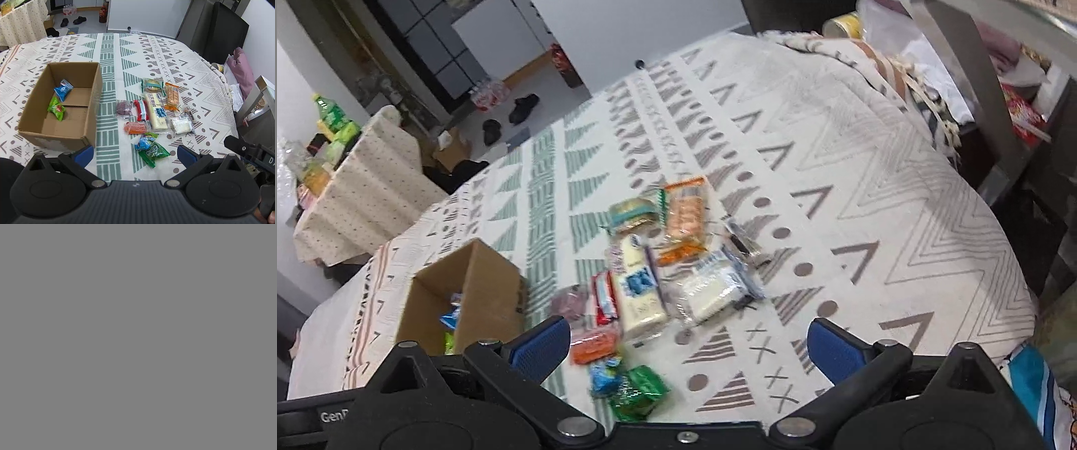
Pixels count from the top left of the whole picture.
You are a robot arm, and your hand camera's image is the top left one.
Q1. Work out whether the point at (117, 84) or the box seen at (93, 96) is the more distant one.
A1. Farther: the point at (117, 84)

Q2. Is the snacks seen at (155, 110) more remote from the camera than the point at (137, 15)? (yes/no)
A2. No

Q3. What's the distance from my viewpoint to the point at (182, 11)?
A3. I'd say 111.4 cm.

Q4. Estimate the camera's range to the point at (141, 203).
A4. That's 4.7 cm.

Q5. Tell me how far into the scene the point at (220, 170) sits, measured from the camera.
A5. Around 6.1 cm.

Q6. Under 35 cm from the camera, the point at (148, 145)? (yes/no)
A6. Yes

